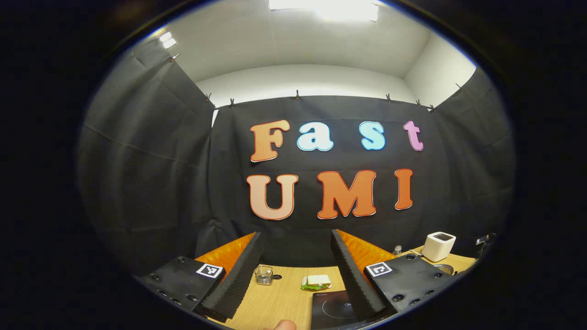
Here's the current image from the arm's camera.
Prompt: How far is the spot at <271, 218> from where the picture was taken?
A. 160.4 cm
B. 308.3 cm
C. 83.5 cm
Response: C. 83.5 cm

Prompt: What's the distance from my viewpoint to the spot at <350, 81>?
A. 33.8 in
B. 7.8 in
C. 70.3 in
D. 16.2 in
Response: C. 70.3 in

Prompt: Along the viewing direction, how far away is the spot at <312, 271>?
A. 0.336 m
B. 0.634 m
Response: B. 0.634 m

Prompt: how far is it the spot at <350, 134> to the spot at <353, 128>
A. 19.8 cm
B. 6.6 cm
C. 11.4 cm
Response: B. 6.6 cm

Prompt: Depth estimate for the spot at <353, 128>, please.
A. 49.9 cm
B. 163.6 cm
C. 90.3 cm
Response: C. 90.3 cm

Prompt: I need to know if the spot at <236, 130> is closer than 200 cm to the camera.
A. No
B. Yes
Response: B. Yes

